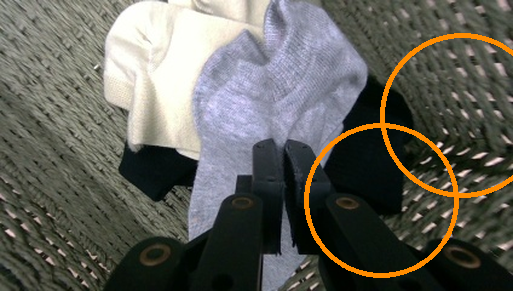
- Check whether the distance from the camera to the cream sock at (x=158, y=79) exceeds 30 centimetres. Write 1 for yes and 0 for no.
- 0
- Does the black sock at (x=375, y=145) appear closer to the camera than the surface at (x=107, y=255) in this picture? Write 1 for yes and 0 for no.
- 1
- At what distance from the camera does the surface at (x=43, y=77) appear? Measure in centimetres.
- 17.4 centimetres
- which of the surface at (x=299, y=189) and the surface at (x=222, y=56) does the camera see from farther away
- The surface at (x=222, y=56)
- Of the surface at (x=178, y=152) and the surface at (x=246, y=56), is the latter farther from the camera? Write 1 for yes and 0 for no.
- 0
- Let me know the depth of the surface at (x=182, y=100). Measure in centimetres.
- 14.9 centimetres
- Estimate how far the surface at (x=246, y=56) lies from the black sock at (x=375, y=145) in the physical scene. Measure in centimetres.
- 8.7 centimetres
